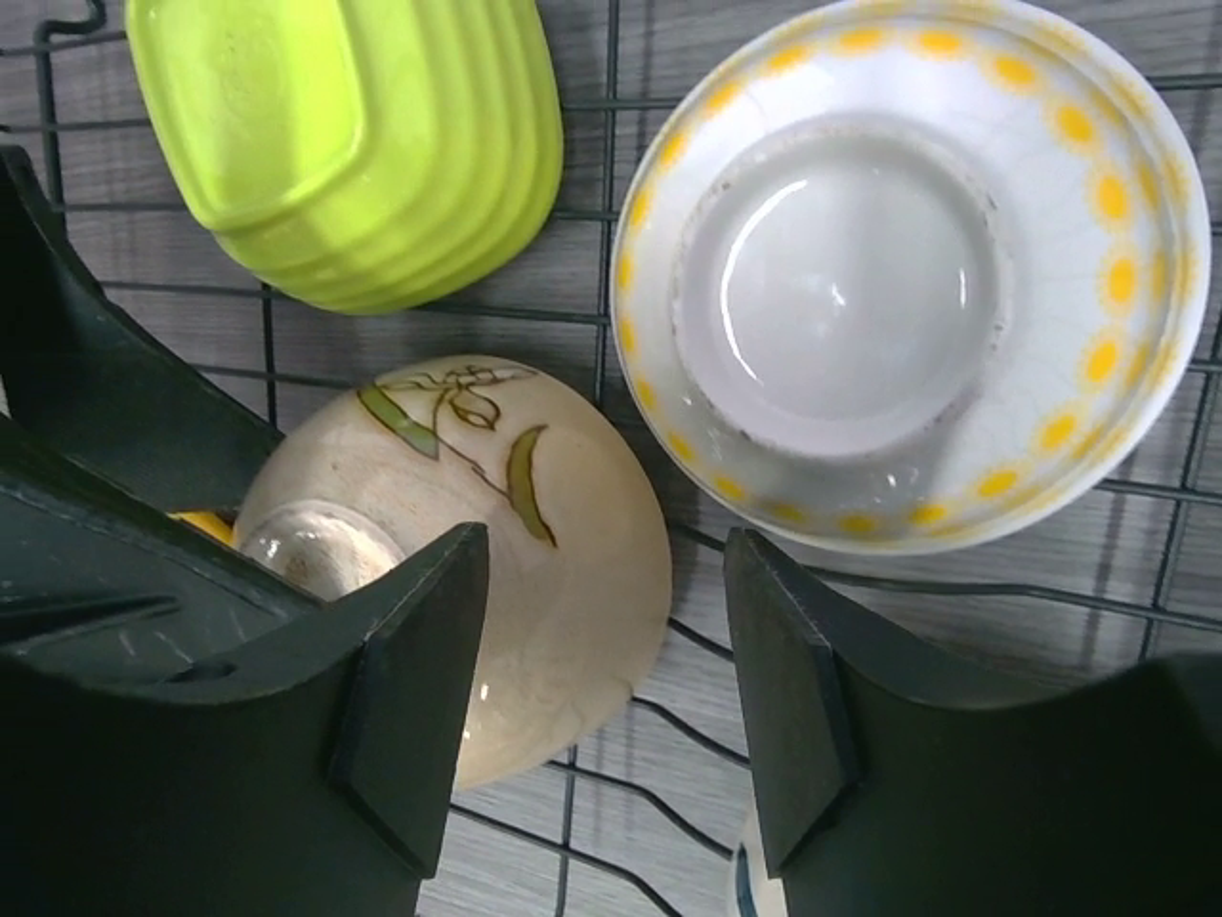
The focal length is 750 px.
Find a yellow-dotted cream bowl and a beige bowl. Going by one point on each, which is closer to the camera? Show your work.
Yellow-dotted cream bowl: pixel (909, 277), depth ≈ 11.7 cm
Beige bowl: pixel (451, 440), depth ≈ 15.7 cm
Comparison: 11.7 < 15.7
Answer: yellow-dotted cream bowl
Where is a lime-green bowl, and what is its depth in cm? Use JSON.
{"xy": [363, 148], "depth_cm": 15.0}
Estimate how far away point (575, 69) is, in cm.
20.5
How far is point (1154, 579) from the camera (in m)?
0.173
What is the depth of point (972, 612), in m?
0.190
